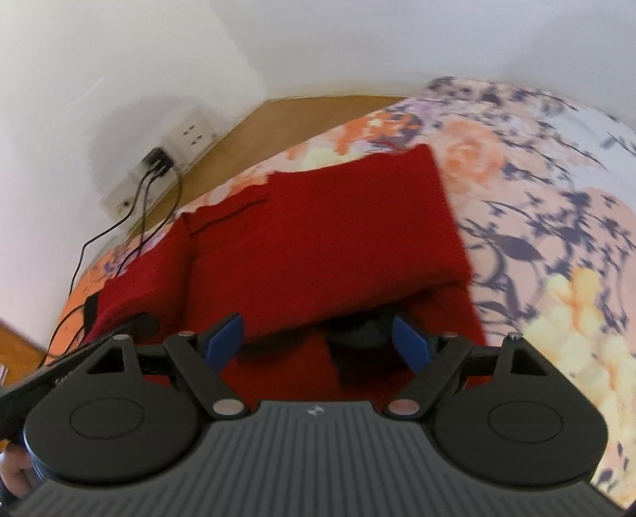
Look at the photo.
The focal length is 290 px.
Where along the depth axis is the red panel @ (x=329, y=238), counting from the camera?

0.252 metres.

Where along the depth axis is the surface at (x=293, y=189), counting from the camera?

0.333 metres.

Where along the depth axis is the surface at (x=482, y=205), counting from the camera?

0.229 metres.

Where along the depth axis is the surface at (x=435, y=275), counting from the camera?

0.181 metres.

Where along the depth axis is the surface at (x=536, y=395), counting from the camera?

0.050 metres.

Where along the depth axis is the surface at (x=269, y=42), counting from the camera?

0.464 metres.

